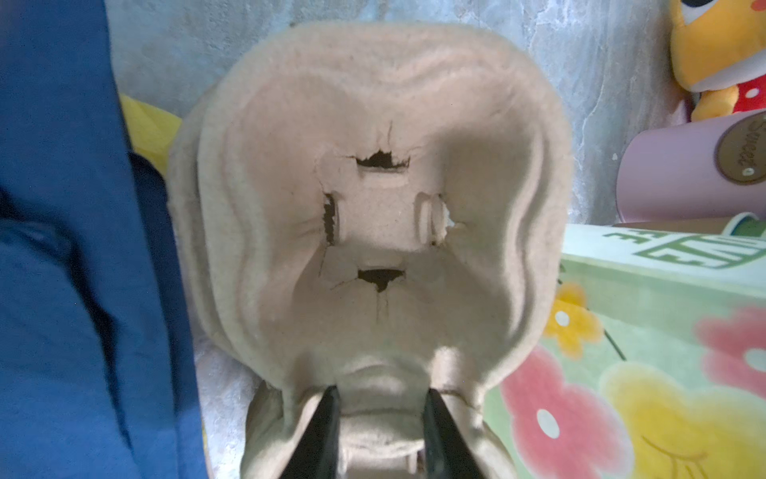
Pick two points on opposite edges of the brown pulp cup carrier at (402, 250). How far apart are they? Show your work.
Real size ≈ 11.6 cm
Edge pixels: (178, 250), (561, 250)
Apparent size = 561 - 178 = 383 px
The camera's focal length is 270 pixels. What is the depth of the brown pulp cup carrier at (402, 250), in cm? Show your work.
Depth = focal length · real size / apparent size = 270 · 11.6 / 383 = 8.2 cm
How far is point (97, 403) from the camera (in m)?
0.08
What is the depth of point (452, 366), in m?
0.09
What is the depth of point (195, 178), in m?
0.08
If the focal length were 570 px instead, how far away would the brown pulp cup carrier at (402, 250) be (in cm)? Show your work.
Depth = focal length · real size / apparent size = 570 · 11.6 / 383 = 17.3 cm
